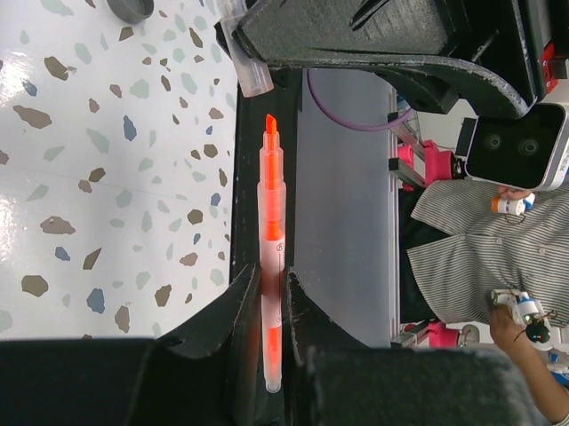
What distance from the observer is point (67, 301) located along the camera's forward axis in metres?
0.232

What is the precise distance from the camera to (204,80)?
1.144 feet

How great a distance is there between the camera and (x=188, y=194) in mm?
325

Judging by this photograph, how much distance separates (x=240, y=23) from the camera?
0.309 feet

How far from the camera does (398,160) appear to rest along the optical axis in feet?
2.742

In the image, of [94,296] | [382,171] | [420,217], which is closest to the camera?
[94,296]

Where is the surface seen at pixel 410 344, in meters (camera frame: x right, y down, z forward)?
(0.283, 0.305, 0.813)

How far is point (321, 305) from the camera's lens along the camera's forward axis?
519mm

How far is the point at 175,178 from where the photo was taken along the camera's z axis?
0.313 m

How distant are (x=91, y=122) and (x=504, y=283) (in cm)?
91.5

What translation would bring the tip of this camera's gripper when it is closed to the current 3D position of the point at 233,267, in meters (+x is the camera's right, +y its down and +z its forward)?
(-0.052, 0.031, 0.222)

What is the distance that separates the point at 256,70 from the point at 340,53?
0.094 ft

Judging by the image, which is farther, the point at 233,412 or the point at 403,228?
the point at 403,228

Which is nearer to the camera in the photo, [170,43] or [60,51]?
[60,51]

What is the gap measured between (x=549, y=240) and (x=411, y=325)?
1.332 ft

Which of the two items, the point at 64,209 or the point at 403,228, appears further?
the point at 403,228

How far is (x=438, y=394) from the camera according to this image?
3.0 cm

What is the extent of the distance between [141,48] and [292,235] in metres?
0.269

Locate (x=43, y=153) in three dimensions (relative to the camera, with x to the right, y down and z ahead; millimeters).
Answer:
(-162, -41, 225)

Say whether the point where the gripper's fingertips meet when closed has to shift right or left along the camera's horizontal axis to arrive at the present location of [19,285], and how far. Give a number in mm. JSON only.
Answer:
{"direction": "left", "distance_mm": 158}

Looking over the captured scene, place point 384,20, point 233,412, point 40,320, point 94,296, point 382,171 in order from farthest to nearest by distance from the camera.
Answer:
point 382,171 → point 94,296 → point 40,320 → point 384,20 → point 233,412

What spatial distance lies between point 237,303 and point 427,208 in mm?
915

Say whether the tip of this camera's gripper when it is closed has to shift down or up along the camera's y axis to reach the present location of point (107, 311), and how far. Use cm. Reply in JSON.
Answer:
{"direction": "down", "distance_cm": 4.7}

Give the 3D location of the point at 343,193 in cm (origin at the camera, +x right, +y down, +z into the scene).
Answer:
(9.3, -3.8, 60.7)

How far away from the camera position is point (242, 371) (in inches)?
3.64

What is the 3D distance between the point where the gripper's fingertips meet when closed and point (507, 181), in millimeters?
133

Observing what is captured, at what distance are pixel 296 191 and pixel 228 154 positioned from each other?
130mm
